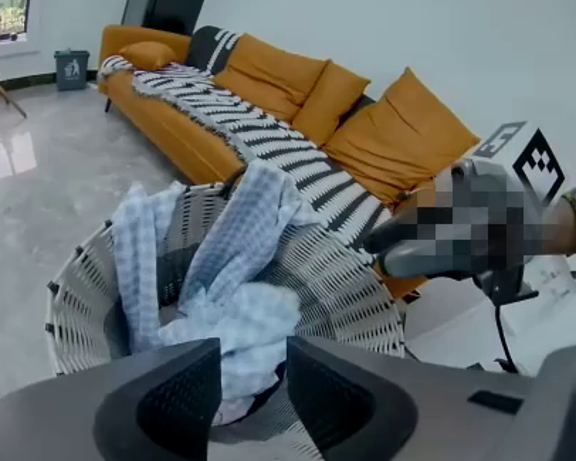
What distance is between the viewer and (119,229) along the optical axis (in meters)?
0.199

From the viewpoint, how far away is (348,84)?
76.8 cm

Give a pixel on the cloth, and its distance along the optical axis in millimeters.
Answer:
[233, 253], 348 millimeters

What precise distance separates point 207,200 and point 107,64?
3.721 feet

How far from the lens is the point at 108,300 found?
0.221m

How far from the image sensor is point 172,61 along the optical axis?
2.819 ft

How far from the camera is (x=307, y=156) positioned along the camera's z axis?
690 mm

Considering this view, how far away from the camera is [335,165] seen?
0.790 metres

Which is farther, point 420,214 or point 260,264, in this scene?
point 260,264

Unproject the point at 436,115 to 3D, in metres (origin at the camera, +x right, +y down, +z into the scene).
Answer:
(0.559, -0.420, 0.680)

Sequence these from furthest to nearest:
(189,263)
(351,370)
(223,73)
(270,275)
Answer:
(223,73), (270,275), (189,263), (351,370)

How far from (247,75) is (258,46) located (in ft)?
0.597

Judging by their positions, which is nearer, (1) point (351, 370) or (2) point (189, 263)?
(1) point (351, 370)

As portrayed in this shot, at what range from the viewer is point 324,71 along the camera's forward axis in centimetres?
78.3

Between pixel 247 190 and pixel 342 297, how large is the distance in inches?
10.46

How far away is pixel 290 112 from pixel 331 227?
615 mm

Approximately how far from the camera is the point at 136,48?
22.55 inches

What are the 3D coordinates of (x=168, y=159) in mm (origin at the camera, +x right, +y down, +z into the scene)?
(-565, -347, 899)
